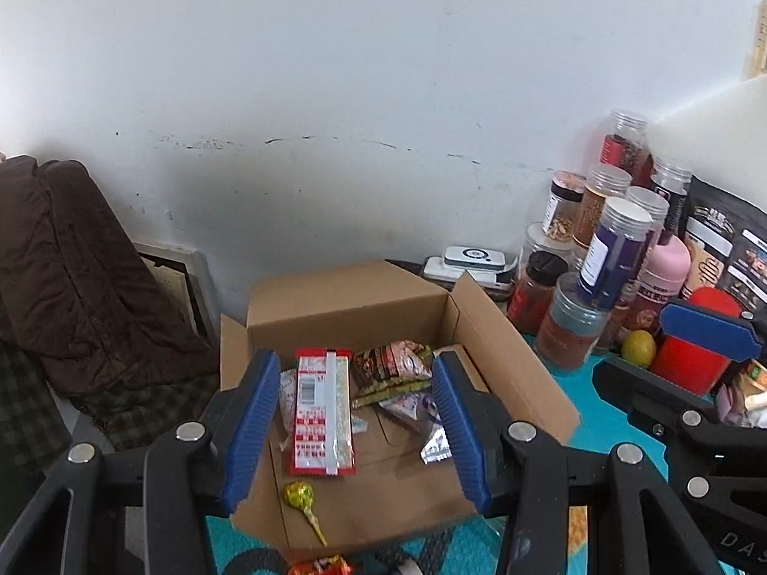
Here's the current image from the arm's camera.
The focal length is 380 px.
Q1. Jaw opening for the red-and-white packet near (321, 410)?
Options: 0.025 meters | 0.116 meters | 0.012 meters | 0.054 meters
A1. 0.054 meters

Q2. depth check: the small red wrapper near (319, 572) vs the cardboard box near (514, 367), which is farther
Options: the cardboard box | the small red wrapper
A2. the cardboard box

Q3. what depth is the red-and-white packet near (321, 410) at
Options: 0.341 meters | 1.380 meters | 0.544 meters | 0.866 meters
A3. 0.341 meters

